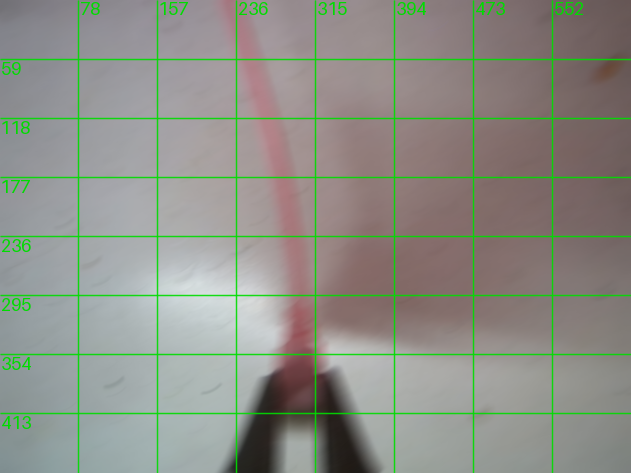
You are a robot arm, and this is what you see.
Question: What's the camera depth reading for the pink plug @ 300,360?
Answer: 8.6 centimetres

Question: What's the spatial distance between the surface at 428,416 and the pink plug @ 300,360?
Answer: 8.5 centimetres

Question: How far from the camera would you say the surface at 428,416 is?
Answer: 13.0 centimetres

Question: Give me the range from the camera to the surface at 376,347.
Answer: 12.3 centimetres

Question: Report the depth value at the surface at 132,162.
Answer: 10.9 centimetres

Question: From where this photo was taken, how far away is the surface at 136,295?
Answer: 12.3 centimetres

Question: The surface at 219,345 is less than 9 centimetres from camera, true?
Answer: no

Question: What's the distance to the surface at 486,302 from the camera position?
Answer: 11.6 centimetres

